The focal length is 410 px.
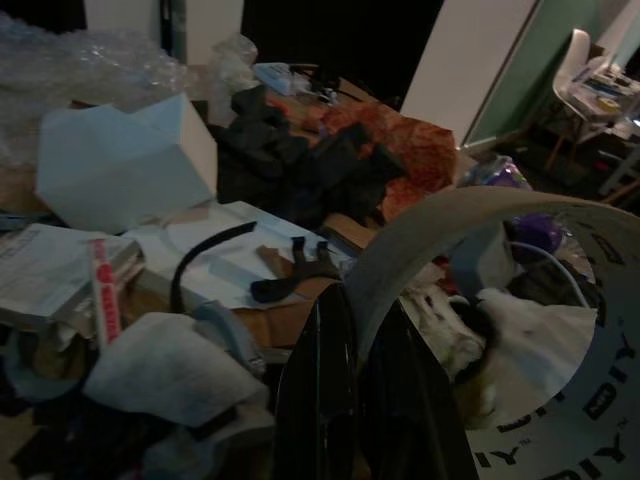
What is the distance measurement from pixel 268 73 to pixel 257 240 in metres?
0.41

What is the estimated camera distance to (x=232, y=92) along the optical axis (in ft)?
1.18

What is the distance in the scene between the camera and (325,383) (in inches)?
2.63

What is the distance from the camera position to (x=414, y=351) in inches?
2.87

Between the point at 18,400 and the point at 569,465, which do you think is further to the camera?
the point at 18,400

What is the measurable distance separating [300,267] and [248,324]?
2.59 inches

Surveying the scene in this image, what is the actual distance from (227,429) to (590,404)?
0.380 ft

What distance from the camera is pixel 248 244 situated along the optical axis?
277 mm

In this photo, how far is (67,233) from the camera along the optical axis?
232 millimetres

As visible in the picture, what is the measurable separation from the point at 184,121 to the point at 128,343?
0.475 feet

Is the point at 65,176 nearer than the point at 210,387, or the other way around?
the point at 210,387

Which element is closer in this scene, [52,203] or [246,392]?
[246,392]

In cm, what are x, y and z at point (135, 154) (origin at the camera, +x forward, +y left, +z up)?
(23.5, 10.7, 4.7)

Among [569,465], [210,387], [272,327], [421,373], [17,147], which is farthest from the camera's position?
[17,147]

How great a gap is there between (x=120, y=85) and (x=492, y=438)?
0.37 meters

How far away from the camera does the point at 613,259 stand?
98mm

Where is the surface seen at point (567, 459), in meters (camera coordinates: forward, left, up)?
(0.108, -0.066, -0.060)

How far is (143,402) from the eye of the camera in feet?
0.49

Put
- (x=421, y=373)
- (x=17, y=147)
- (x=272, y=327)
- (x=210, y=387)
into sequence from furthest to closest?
(x=17, y=147)
(x=272, y=327)
(x=210, y=387)
(x=421, y=373)

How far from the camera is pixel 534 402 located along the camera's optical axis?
12.8 cm

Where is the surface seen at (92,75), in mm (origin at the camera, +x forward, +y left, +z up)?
(353, 198, 139)

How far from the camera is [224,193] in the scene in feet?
0.99

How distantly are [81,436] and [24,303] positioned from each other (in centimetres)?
6.8
